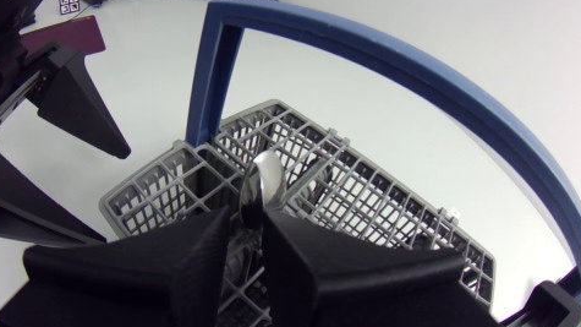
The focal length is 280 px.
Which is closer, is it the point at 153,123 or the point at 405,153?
the point at 153,123

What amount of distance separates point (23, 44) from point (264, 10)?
67.6 centimetres

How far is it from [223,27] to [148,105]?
0.29 metres

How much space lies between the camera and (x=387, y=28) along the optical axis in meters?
0.60

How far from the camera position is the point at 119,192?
0.387 feet

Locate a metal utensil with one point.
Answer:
(262, 179)

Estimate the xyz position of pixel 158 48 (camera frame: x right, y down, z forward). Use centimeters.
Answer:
(-24.5, -21.7, 44.9)

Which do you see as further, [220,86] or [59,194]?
[59,194]

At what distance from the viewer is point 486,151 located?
1.690 feet

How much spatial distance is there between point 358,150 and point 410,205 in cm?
21.9

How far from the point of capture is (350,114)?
1.463 ft

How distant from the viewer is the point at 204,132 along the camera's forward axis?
0.479ft

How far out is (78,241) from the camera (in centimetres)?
10.0

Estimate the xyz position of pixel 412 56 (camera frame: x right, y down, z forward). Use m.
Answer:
(0.035, -0.028, 0.068)

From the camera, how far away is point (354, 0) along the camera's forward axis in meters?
0.62

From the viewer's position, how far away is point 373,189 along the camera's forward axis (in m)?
0.17

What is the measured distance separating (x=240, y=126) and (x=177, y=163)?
0.173 feet
